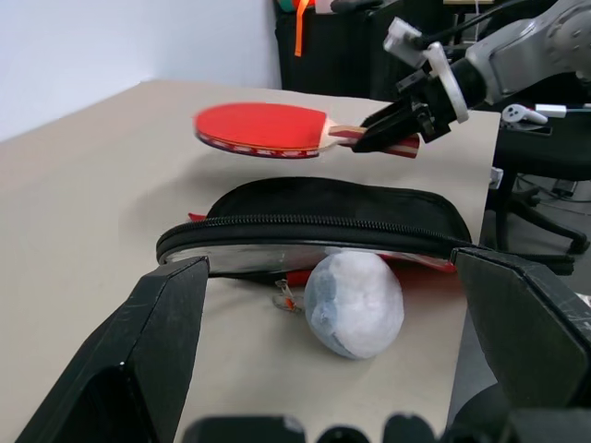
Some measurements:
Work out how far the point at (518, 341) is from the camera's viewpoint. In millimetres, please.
75 mm or so.
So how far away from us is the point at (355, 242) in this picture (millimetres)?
It's 154 mm away.
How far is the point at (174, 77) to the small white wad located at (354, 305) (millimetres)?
Approximately 945 mm.
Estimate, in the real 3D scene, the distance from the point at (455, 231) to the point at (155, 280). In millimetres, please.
That's roughly 320 mm.
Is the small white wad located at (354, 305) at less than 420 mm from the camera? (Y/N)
Y
